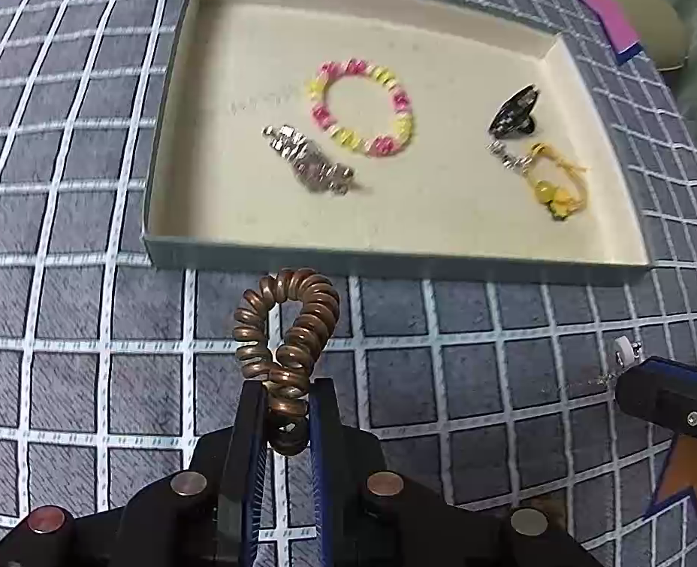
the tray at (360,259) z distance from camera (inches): 8.1
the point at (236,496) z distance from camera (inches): 3.0
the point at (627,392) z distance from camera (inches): 6.1
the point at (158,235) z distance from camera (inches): 7.7
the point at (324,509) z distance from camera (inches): 3.0
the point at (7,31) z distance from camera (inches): 9.1
